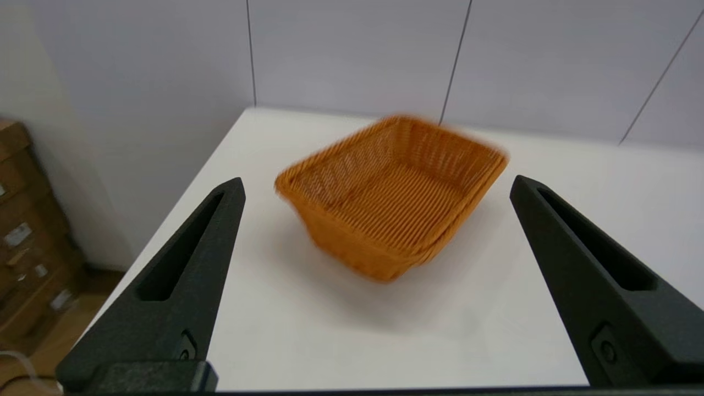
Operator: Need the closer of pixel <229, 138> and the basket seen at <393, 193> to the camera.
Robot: The basket seen at <393, 193>
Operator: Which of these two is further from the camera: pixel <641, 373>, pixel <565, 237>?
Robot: Pixel <565, 237>
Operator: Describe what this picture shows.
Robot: An empty orange-brown woven basket sits on a white table between two dark gripper fingers, with pale panels behind it and cardboard boxes on the floor at the left.
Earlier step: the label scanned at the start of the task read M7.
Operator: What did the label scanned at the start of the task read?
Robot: It read M7.
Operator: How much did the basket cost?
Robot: I can't tell the basket's price from the photo.
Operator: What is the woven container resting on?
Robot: The woven basket is on a white table.
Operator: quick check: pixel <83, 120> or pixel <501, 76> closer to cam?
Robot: Pixel <501, 76>
